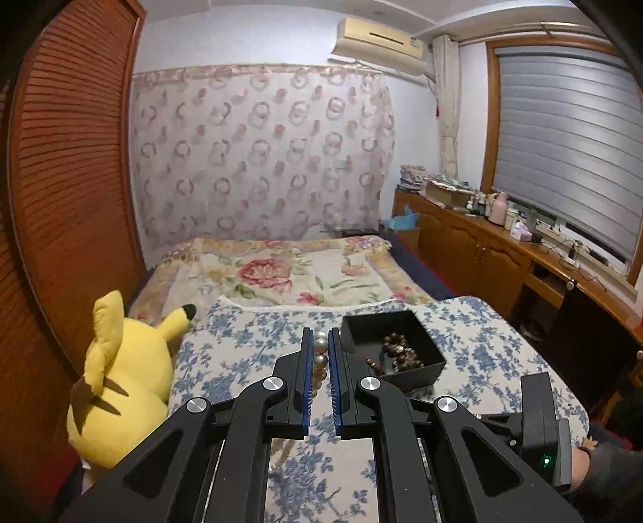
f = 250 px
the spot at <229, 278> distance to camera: 110 centimetres
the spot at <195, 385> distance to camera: 31 centimetres
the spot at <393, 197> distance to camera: 234 centimetres
